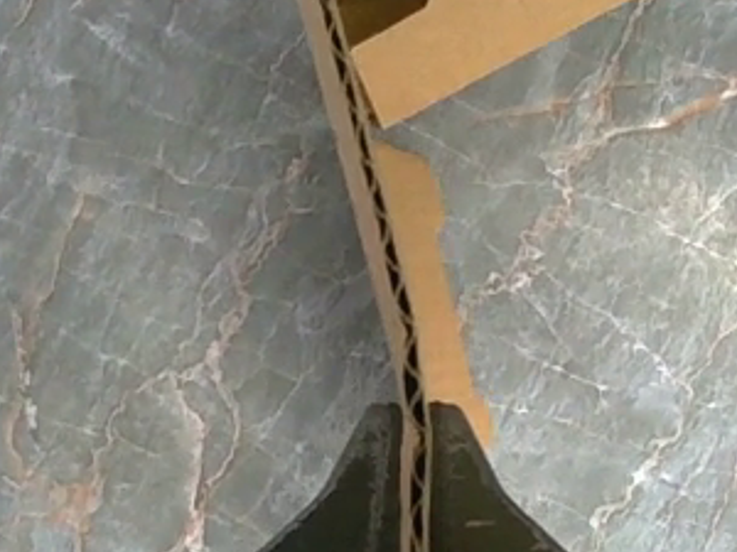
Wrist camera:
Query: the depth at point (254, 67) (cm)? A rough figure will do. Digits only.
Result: 23
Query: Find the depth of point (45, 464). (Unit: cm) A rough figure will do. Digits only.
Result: 23
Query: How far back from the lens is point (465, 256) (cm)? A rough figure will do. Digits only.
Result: 23
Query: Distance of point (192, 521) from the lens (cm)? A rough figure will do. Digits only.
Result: 24
